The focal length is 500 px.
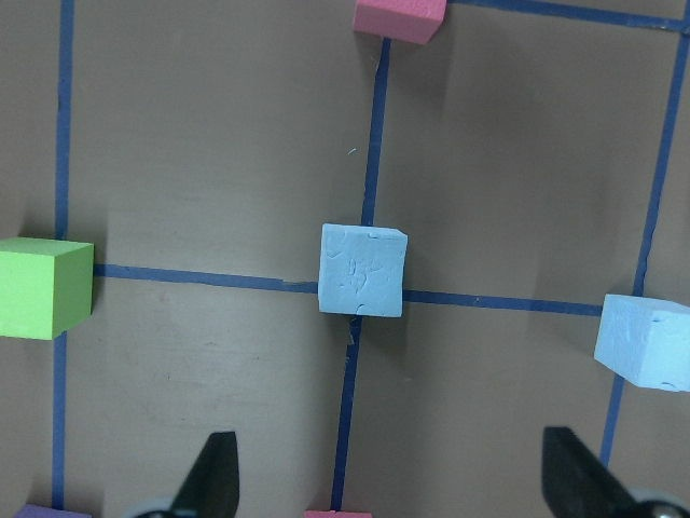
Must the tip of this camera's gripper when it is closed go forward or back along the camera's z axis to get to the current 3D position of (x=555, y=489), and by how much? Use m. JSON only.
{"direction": "back", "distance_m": 0.025}

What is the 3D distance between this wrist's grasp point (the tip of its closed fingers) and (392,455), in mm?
309

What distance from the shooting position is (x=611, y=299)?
0.425m

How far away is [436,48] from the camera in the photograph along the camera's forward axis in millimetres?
393

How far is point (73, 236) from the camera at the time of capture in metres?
0.399

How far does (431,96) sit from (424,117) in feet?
0.055

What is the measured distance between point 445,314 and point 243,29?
28.0 cm

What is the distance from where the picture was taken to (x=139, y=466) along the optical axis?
17.03 inches

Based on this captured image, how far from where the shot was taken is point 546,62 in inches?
15.72

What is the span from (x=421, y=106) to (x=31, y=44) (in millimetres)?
300

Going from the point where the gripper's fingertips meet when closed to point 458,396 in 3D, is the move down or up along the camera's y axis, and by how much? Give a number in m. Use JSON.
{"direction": "down", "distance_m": 0.062}

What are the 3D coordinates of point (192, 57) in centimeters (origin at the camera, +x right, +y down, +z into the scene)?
(-11.9, -15.6, 38.3)

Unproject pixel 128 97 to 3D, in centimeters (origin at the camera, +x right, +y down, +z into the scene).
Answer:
(-16.9, -12.6, 38.5)

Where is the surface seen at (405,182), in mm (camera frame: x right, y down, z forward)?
(47, -64, 408)

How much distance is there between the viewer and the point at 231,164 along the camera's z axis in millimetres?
397

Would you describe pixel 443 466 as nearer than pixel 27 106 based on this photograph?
No

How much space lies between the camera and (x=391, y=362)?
0.431m

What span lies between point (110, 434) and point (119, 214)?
189mm

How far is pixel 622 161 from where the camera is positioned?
0.415 metres

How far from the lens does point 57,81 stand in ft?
1.246

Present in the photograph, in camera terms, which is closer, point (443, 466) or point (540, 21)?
point (540, 21)

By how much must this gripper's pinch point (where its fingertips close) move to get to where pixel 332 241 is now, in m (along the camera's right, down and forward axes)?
(-0.023, -0.071, 0.193)

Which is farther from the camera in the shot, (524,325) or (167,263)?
(524,325)

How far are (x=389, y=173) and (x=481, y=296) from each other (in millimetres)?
131

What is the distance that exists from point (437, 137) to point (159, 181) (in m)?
0.225
